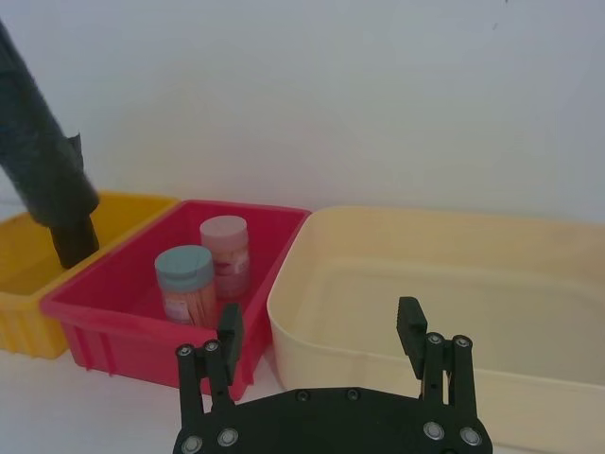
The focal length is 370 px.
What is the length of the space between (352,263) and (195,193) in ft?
0.89

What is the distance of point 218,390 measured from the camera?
12.9cm

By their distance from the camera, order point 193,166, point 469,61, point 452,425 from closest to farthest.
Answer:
point 452,425
point 469,61
point 193,166

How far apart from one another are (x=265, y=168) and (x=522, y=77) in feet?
1.13

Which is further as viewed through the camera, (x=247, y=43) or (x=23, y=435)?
(x=247, y=43)

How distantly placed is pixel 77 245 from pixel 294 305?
0.940 feet

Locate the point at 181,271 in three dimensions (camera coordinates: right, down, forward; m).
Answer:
(-0.104, 0.039, 0.320)

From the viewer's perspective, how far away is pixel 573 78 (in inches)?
16.88

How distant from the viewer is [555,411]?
21.6 centimetres

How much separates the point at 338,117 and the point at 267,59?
119mm

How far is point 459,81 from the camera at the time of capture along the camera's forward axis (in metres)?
0.45

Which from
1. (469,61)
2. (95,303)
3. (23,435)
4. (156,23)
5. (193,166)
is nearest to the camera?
(23,435)

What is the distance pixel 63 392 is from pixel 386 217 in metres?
0.37

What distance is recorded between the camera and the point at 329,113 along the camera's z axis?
0.49 metres

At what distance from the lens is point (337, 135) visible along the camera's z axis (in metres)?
0.51

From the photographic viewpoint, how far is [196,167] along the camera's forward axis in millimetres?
564

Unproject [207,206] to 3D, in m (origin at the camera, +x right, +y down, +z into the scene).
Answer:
(-0.126, -0.026, 0.495)

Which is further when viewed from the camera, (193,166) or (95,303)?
(193,166)

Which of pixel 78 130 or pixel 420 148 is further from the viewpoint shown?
pixel 78 130

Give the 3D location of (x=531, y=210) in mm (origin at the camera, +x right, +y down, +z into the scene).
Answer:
(305, -21, 493)

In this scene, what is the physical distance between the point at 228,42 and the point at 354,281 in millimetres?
345

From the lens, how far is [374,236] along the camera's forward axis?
47.2 centimetres

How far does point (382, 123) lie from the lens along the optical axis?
48.7 cm
